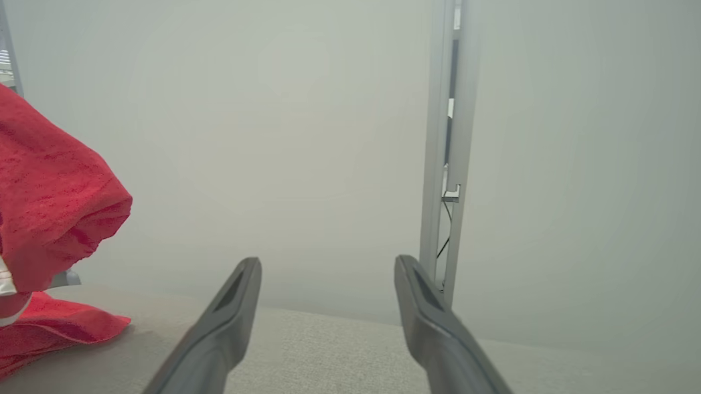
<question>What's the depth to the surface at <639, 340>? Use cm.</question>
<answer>Roughly 57.7cm.</answer>
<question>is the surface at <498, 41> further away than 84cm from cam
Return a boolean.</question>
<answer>False</answer>
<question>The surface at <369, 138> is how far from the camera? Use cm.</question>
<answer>Roughly 61.9cm.</answer>
